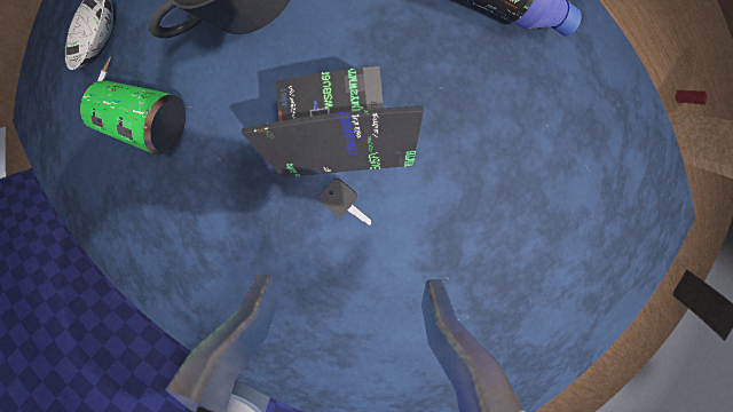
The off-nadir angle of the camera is 17 deg.
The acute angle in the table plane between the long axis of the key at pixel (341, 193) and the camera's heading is 54 deg.
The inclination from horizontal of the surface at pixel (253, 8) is 90 deg.
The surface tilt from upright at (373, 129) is 34 deg.
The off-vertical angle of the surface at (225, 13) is 0 deg.
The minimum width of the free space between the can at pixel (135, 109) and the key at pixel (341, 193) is 14 centimeters.
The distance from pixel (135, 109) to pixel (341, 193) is 19 centimeters.
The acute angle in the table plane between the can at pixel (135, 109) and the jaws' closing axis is 19 deg.
